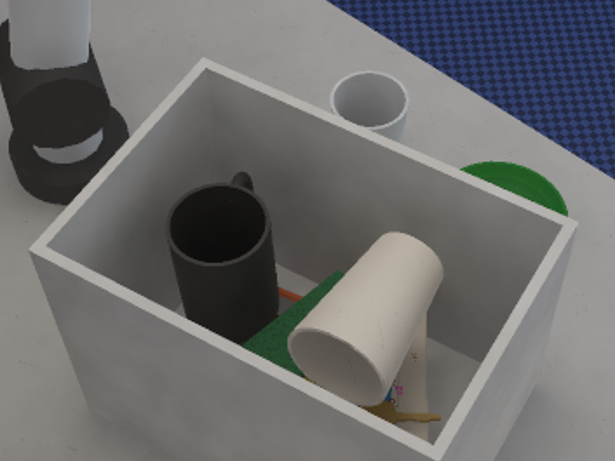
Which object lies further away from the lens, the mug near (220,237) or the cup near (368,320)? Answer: mug
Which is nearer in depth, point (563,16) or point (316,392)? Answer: point (316,392)
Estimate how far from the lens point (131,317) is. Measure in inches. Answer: 30.3
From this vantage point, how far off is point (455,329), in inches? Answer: 37.4
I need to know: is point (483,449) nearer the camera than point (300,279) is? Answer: yes
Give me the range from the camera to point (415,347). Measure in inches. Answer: 35.1
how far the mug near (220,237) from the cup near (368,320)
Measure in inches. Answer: 7.4
